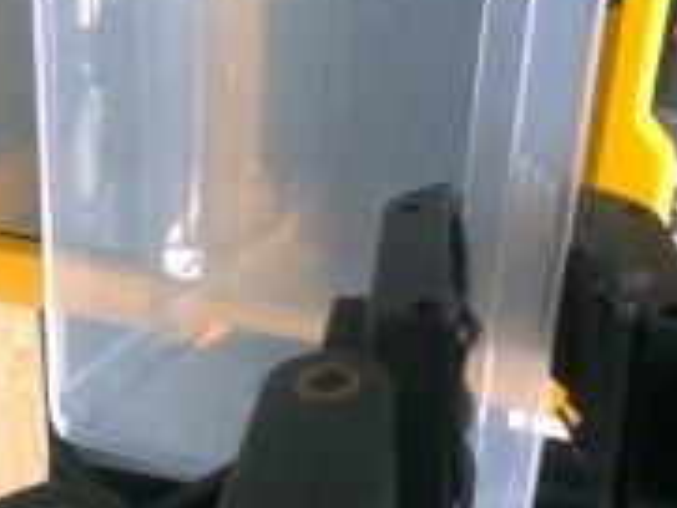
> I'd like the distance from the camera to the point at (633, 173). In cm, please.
About 16.9 cm.
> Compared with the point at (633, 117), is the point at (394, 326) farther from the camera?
No.
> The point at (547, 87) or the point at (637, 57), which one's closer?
The point at (547, 87).
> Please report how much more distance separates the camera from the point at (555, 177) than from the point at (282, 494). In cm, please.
About 3.6 cm.
